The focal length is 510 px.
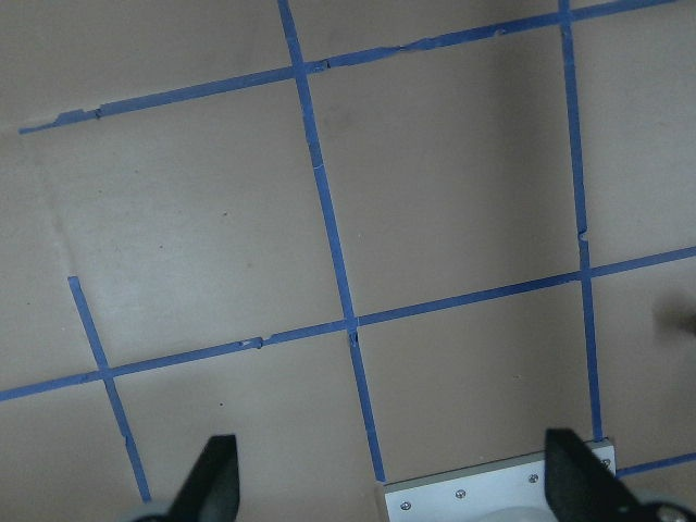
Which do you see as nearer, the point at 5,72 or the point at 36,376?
the point at 5,72

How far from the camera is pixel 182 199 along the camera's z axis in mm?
463

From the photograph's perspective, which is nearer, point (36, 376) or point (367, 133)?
point (367, 133)

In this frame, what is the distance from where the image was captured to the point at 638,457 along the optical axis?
0.562 metres

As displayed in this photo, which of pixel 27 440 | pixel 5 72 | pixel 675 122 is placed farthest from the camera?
pixel 27 440

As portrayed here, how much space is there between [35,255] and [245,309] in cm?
19.9

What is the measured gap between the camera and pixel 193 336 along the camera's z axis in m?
0.496

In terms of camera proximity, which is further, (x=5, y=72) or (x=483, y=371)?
(x=483, y=371)

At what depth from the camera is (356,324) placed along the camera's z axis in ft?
1.650

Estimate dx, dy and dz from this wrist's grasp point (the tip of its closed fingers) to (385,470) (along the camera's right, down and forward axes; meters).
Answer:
(0.026, 0.168, 0.386)

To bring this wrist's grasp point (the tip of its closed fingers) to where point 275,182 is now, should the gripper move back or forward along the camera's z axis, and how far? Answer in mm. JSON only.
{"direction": "forward", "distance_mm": 304}

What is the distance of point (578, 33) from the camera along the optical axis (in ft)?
1.466

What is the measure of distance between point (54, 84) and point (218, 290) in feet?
0.746

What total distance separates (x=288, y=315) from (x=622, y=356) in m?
0.350

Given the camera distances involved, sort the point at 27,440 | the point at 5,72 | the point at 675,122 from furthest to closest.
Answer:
the point at 27,440, the point at 675,122, the point at 5,72

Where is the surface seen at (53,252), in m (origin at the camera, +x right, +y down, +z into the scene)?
(-0.275, -0.008, 0.469)

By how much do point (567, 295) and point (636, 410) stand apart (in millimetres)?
162

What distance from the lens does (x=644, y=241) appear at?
19.64 inches

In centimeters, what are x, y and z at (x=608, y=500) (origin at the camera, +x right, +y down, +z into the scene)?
(5.6, 5.3, 11.0)

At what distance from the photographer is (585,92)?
0.460 metres

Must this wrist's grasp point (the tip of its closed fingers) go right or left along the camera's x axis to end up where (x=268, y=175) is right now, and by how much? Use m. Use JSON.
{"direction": "left", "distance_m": 0.087}

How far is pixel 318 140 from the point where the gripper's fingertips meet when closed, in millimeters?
343

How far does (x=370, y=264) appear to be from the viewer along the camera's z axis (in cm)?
48.9

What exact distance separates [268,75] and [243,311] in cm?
22.0

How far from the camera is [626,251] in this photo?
1.642ft

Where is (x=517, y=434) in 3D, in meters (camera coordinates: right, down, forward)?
(0.180, 0.187, 0.545)

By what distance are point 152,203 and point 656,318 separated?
0.512m
